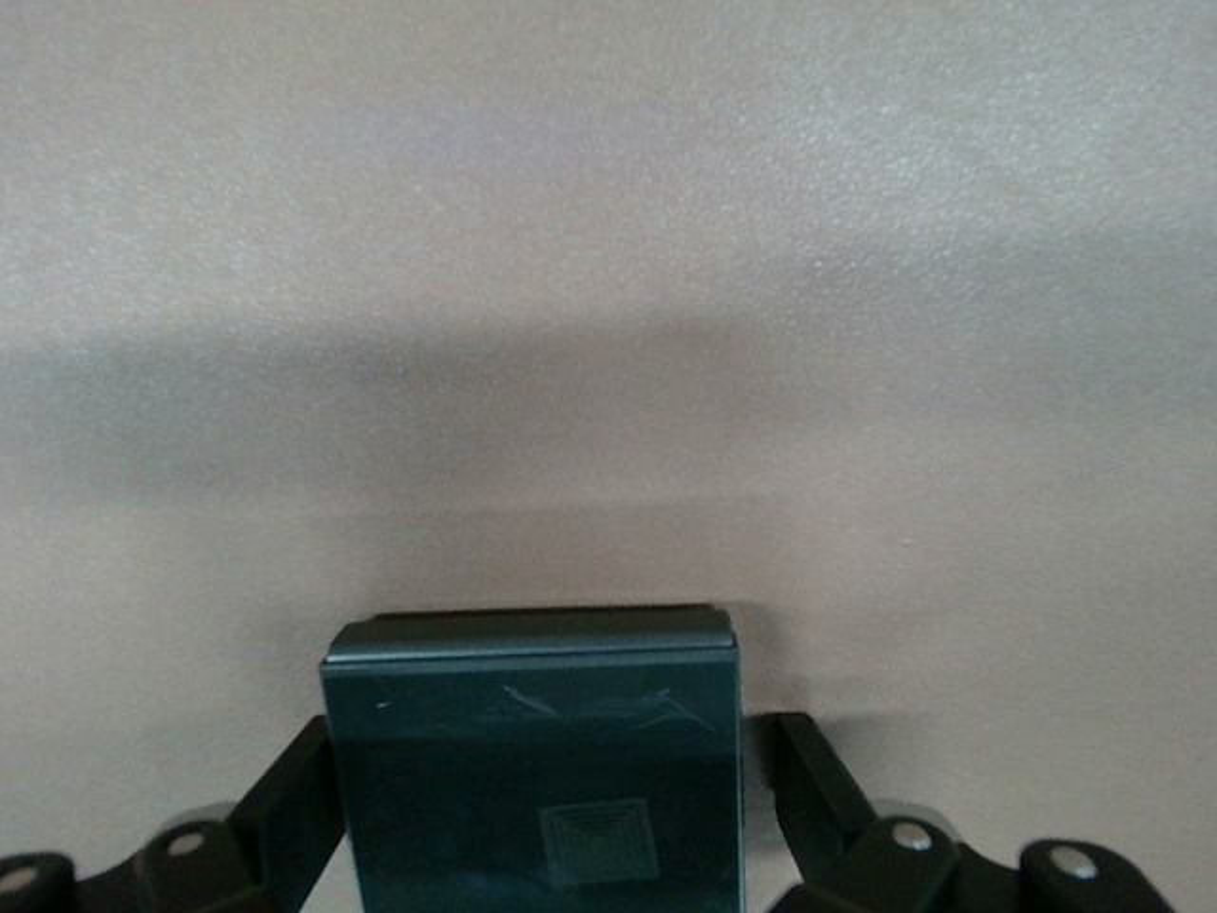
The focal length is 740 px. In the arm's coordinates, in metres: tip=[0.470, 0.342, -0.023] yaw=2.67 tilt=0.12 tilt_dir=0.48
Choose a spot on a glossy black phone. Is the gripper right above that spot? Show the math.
Glossy black phone: pixel (535, 763)
Where the gripper would land: (564, 727)
Offset right in the image ≈ -0.001 m
Offset up in the image ≈ 0.014 m (measured in the arm's xy plane; from this camera angle, the point appears below the landing spot)
Image right, in the arm's axes = (cos(yaw), sin(yaw)) = (cos(2.67), sin(2.67)) = (-0.891, 0.454)
Image up, in the arm's axes = (-sin(yaw), cos(yaw)) = (-0.454, -0.891)
Move = offset right * image right + offset up * image up = -0.001 * (-0.891, 0.454) + 0.014 * (-0.454, -0.891) = (-0.005, -0.013) m
New position = tip + move = (0.470, 0.342) + (-0.005, -0.013) = (0.465, 0.329) m
Distance to move = sqrt((-0.005)^2 + (-0.013)^2) = 0.014 m
Lined up (within 0.02 m)? 0.014 < 0.02, so yes
